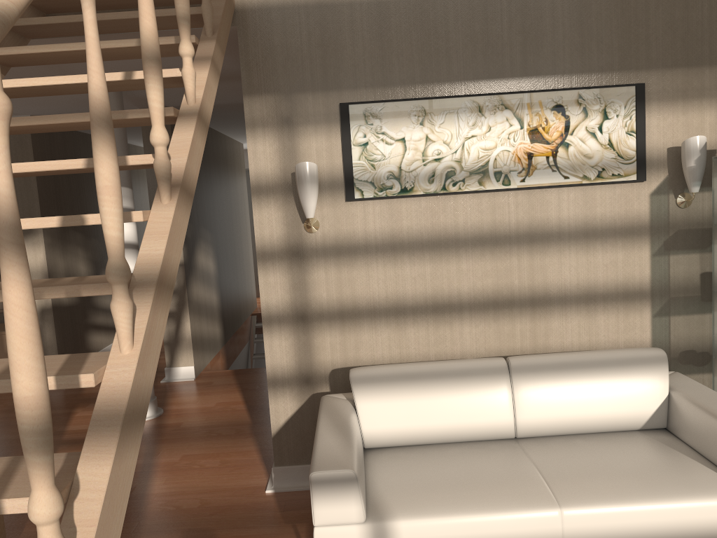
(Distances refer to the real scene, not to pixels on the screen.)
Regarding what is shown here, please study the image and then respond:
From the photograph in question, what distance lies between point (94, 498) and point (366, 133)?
2305mm

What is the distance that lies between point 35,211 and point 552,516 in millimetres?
4936

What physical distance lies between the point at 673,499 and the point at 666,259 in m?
1.41

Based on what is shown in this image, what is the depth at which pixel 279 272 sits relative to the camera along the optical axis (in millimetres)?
3210

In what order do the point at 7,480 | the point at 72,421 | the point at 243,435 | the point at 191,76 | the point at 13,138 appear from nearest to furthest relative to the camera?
1. the point at 7,480
2. the point at 191,76
3. the point at 243,435
4. the point at 72,421
5. the point at 13,138

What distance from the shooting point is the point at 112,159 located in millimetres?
1366

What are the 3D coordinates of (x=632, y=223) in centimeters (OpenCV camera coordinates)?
(141, -24, 320)

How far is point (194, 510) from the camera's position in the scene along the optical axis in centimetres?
316

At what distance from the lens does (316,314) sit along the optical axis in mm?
3238

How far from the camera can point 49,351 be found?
18.2ft

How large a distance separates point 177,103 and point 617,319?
12.6 feet

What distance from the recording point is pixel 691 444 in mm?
2613

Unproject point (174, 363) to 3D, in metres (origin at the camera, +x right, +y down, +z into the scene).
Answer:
(-1.65, 0.84, 5.57)

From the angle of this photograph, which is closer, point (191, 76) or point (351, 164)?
point (191, 76)

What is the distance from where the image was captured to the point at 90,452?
1.25 m

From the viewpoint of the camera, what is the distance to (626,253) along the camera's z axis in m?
3.22

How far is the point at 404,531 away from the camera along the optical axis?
220 cm

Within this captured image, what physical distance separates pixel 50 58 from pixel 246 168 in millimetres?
7479

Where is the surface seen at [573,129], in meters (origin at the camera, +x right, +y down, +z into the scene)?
(1.09, -0.70, 3.13)

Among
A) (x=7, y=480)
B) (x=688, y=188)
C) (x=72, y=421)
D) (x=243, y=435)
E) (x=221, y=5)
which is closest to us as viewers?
(x=7, y=480)

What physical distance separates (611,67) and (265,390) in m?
3.48

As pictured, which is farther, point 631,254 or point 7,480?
point 631,254

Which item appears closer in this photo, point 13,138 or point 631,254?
point 631,254
